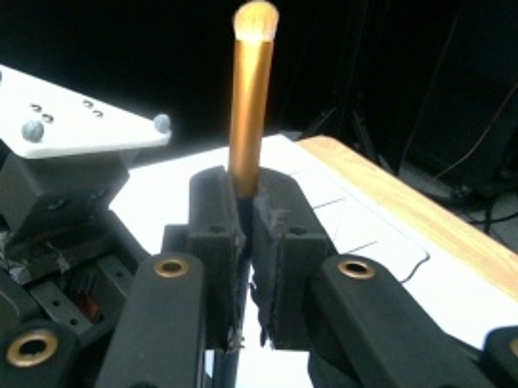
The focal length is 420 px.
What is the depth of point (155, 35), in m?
1.232
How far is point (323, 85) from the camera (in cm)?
164.1
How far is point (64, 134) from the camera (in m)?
0.145
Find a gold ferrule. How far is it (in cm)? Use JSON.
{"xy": [253, 52], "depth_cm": 8.0}
